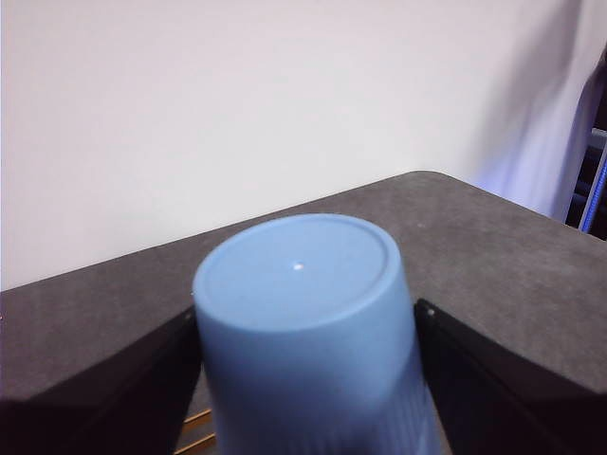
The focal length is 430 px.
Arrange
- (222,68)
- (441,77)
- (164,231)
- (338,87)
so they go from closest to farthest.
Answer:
(222,68), (164,231), (338,87), (441,77)

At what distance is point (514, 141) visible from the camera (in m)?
1.00

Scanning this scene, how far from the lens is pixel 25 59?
462 mm

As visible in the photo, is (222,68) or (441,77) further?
(441,77)

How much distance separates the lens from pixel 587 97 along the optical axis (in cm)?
108.2

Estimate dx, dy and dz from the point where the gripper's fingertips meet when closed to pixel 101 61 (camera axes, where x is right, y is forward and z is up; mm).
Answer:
(-242, 369, 221)

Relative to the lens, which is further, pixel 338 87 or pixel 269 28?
pixel 338 87

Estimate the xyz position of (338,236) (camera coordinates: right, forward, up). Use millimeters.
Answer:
(8, 116, -2)

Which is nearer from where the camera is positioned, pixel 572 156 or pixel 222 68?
pixel 222 68

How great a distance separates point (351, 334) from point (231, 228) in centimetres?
60.1

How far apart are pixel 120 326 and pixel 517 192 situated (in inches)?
38.80

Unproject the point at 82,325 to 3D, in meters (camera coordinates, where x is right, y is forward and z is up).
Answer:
(-0.261, 0.496, -0.112)

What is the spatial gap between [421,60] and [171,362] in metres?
0.76

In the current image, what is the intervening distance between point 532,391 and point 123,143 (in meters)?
0.57

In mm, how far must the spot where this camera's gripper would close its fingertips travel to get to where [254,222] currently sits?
573

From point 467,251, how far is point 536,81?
1.822ft

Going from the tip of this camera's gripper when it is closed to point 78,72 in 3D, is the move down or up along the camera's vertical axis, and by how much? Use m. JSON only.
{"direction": "up", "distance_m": 0.205}

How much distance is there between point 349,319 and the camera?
93 mm

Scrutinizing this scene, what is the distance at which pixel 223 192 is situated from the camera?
2.164 ft

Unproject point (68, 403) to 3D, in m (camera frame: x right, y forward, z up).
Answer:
(-0.042, 0.074, -0.030)

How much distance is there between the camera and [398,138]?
0.81 m

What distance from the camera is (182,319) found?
0.12 metres

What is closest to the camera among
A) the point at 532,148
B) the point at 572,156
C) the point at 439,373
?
the point at 439,373

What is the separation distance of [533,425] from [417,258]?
54.0 cm

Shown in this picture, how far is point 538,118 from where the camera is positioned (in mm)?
1012

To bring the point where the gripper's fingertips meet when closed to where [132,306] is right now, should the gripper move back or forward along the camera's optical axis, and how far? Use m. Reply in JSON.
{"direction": "forward", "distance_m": 0.390}

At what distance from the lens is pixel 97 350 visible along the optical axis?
464 mm
